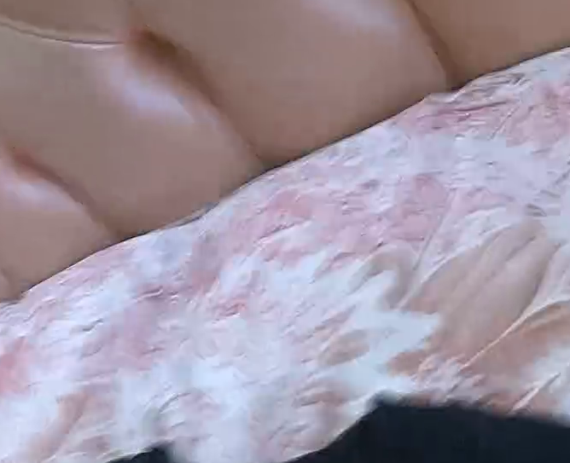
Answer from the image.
What distance separates the spot at pixel 250,436 from the camera?
Options: 9 centimetres | 4 centimetres | 39 centimetres | 18 centimetres
Answer: 18 centimetres
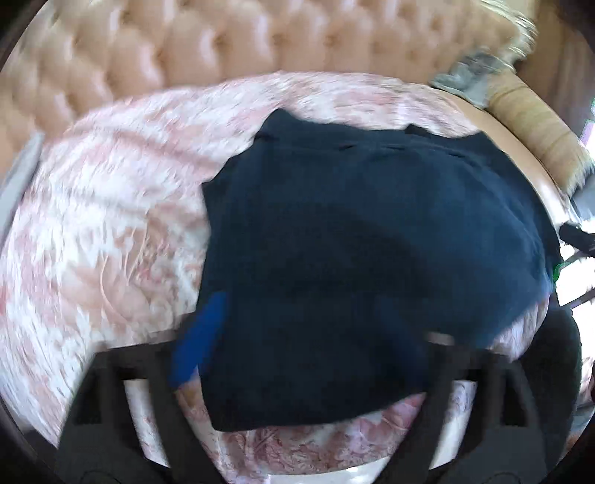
What distance separates the spot at pixel 335,417 from the camera?
Options: 37 centimetres | 9 centimetres | 18 centimetres | 77 centimetres
Answer: 9 centimetres
